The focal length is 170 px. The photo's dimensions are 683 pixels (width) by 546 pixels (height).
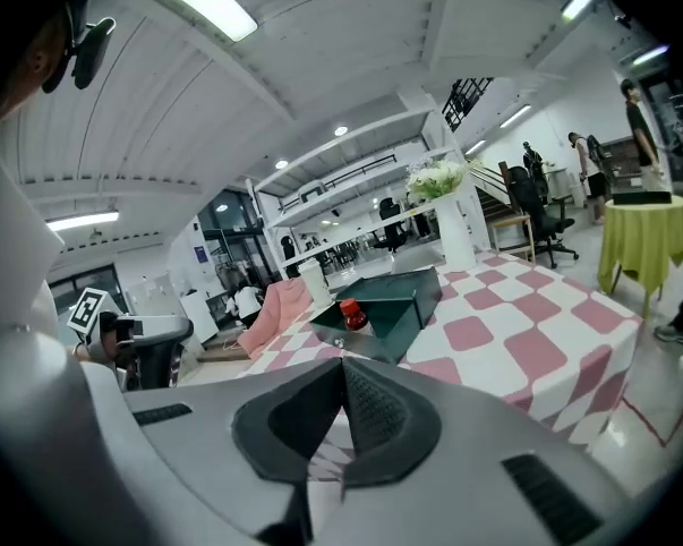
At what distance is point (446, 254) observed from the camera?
497mm

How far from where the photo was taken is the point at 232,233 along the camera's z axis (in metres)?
4.989

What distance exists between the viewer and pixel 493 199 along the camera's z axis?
11.061 feet

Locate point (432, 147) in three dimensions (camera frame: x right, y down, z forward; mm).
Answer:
(1002, -1394, 1506)

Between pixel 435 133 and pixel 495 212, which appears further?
pixel 495 212

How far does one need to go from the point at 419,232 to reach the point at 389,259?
2915mm

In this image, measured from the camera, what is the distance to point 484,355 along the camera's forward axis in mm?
182

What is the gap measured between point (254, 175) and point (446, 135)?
487.3 centimetres

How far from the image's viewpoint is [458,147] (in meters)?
1.064

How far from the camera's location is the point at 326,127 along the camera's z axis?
2051 mm

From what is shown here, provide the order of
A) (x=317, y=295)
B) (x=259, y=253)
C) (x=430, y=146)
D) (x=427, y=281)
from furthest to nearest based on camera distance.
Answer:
(x=259, y=253)
(x=430, y=146)
(x=317, y=295)
(x=427, y=281)

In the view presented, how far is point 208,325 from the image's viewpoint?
3150 mm

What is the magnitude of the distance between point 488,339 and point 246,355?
8.883 ft

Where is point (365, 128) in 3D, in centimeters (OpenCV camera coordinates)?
(20.5, -126.5, 122.0)

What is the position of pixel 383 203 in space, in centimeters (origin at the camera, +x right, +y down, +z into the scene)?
(68.6, -114.7, 263.9)

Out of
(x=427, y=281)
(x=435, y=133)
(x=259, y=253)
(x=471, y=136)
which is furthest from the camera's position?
(x=259, y=253)

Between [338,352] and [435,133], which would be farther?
[435,133]

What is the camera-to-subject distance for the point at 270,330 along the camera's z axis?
1493 millimetres

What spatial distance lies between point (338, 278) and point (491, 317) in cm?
174.2

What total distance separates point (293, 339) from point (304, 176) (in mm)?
1833

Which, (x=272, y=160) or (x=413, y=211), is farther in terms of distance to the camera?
(x=272, y=160)

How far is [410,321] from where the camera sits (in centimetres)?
28.4

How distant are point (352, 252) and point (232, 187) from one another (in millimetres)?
4775
